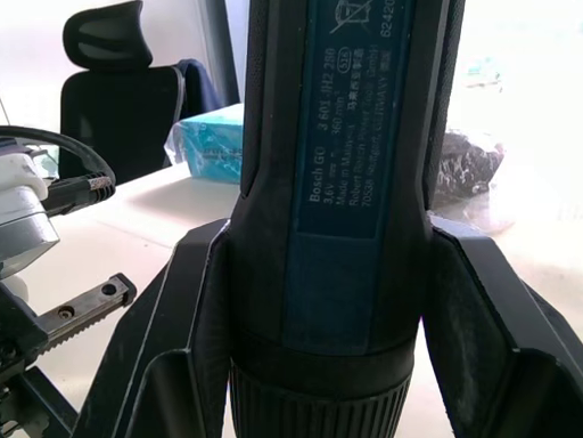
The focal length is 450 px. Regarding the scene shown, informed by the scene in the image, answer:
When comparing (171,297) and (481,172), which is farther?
(481,172)

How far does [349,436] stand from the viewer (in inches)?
3.27

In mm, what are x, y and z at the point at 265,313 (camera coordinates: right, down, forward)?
(-5, 16, 78)

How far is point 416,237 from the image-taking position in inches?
2.92

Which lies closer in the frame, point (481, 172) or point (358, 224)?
point (358, 224)

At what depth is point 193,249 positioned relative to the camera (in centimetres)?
7.6

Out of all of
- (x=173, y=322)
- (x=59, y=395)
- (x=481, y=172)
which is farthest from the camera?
(x=481, y=172)

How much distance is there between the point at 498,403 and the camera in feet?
0.201

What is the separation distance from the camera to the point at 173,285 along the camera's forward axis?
6.7 cm

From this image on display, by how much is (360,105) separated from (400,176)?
13 mm

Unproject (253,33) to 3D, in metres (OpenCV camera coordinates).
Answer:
(-0.006, -0.029, 0.070)

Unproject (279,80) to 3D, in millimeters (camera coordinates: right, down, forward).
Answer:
(-2, -21, 67)

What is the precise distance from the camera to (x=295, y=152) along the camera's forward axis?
2.71 inches

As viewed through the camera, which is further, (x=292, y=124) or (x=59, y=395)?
(x=59, y=395)

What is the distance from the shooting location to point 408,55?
0.064 m

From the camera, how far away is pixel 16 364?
13.3 cm

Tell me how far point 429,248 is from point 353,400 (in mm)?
30

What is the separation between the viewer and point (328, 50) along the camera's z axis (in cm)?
6.5

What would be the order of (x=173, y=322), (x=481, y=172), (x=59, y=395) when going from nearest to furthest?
(x=173, y=322)
(x=59, y=395)
(x=481, y=172)

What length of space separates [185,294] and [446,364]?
0.147 ft

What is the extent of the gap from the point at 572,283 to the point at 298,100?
368 mm

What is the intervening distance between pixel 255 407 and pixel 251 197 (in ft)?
0.133
